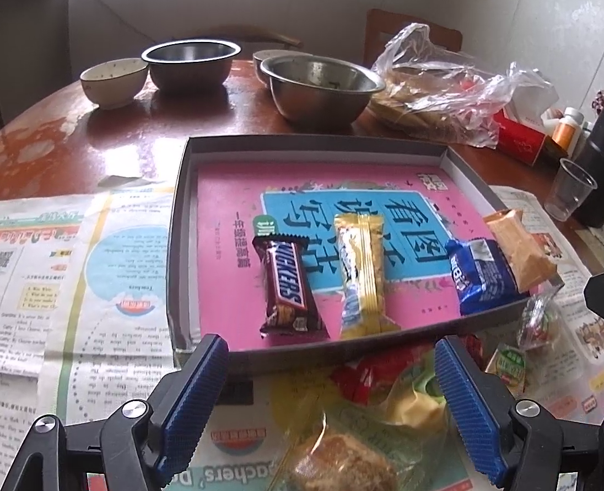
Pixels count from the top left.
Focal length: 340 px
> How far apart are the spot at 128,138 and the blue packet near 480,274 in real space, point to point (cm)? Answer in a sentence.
My estimate is 41.6 cm.
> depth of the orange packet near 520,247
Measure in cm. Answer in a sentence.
The camera is 23.1 cm from the orange packet near 520,247.
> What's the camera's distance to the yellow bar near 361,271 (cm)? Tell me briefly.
Estimated at 22.3 cm.
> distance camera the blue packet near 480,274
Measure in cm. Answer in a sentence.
The camera is 23.7 cm from the blue packet near 480,274.
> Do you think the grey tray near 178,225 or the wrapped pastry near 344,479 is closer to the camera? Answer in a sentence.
The wrapped pastry is the nearer one.
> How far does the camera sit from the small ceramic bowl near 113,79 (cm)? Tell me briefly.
38.6 cm from the camera.
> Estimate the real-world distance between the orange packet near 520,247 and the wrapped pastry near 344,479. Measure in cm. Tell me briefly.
Close to 21.4 cm.
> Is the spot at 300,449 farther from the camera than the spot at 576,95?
Nope.
